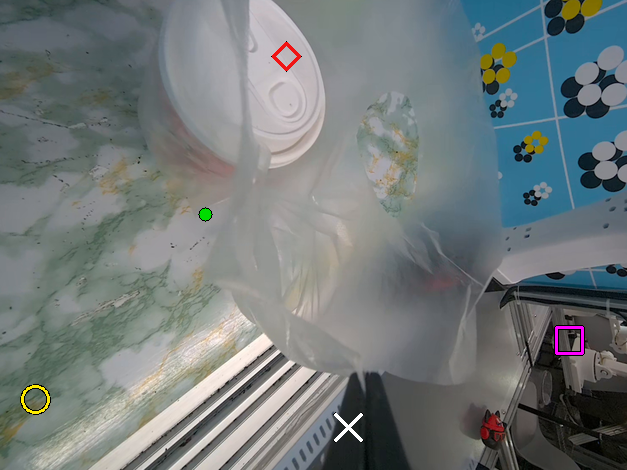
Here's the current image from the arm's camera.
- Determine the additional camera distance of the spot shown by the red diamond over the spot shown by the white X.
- How much farther the spot shown by the red diamond is than the spot shown by the white X from the camera: 3.8in.
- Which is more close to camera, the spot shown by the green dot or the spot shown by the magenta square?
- Comparing the spot shown by the green dot with the spot shown by the magenta square, the nearer to the camera is the spot shown by the green dot.
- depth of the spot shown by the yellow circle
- The spot shown by the yellow circle has a depth from the camera of 9.9in.
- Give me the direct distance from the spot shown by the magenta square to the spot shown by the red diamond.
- The real-world distance between the spot shown by the magenta square and the spot shown by the red diamond is approximately 54.9in.
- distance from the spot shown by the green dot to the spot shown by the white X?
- Measured in 3D, the distance from the spot shown by the green dot to the spot shown by the white X is 10.9in.
